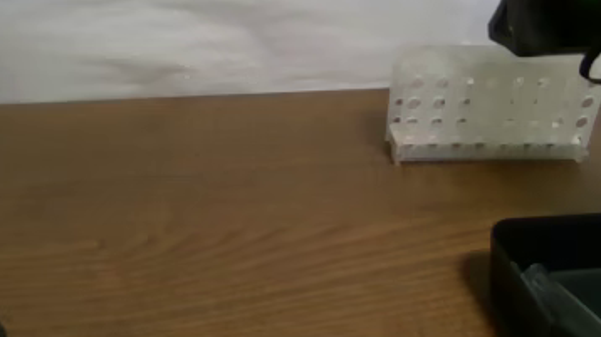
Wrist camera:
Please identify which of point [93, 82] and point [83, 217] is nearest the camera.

point [83, 217]

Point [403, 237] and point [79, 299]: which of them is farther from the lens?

point [403, 237]

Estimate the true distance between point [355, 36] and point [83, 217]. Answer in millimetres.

359 mm

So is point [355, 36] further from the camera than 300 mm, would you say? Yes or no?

yes

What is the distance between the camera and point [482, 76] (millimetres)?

470 mm

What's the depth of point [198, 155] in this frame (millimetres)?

510 mm

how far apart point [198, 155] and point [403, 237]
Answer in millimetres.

209 mm

